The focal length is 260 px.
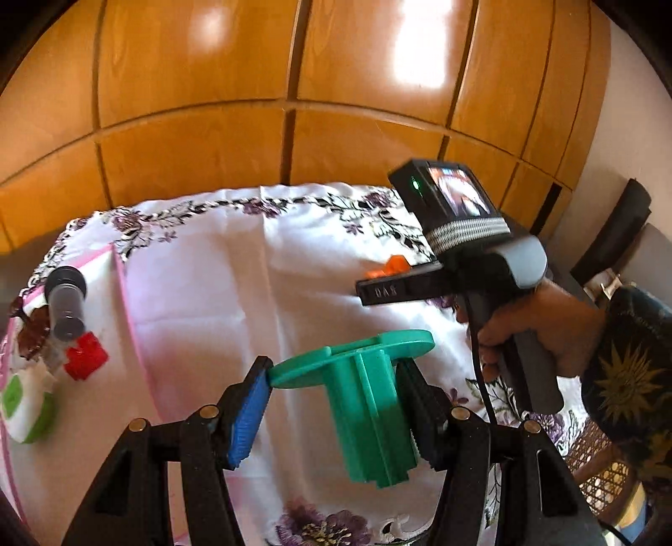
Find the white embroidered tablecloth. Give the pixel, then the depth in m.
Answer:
[235, 294], 0.234 m

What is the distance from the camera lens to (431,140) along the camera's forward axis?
509mm

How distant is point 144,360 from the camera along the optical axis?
0.532 ft

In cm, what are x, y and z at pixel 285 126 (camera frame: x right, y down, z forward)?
(-8.9, -30.9, 39.9)

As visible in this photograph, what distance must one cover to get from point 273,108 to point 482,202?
0.397 m

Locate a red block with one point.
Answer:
(85, 355)

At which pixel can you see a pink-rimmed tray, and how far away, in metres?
(125, 302), 0.194 metres

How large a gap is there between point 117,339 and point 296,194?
1.133ft

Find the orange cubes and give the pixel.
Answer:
[390, 266]

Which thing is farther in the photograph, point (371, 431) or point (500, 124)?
point (500, 124)

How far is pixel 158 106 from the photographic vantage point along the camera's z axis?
274mm

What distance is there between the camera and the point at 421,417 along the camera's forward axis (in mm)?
80

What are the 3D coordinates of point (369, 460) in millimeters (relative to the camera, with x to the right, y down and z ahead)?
(14, 64, 83)

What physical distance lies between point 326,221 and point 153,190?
350 millimetres

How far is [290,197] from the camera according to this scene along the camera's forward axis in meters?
0.401

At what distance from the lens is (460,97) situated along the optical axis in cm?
43.2

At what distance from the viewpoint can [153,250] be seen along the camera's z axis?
0.256m

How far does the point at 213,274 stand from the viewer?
0.814ft

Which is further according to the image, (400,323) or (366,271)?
(366,271)

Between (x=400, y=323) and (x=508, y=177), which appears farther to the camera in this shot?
(x=508, y=177)

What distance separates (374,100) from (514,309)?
486 millimetres

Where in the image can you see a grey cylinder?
(67,302)
